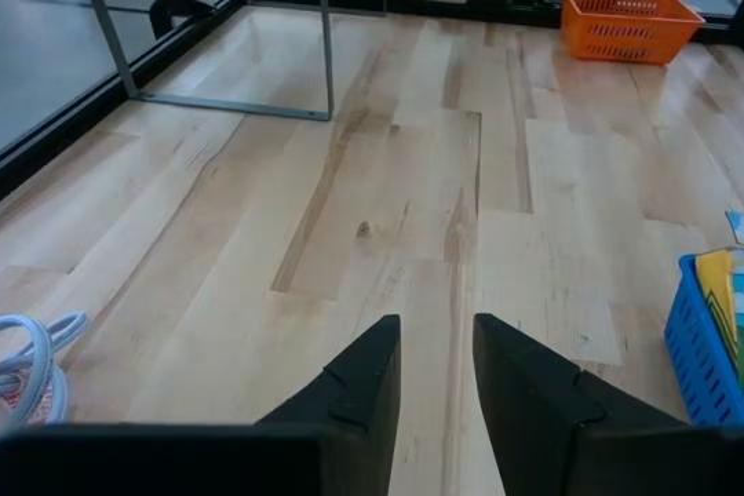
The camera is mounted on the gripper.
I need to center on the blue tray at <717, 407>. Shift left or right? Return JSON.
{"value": "right"}
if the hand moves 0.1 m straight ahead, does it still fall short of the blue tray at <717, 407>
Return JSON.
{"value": false}
